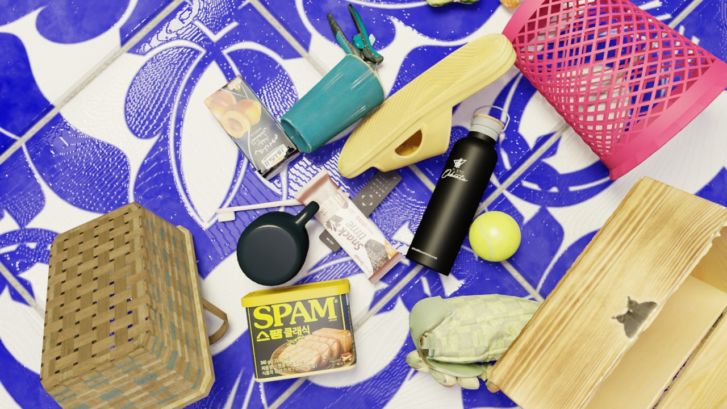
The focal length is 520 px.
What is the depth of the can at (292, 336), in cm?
66.5
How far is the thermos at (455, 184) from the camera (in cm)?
68.2
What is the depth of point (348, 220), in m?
0.68
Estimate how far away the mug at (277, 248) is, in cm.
65.3
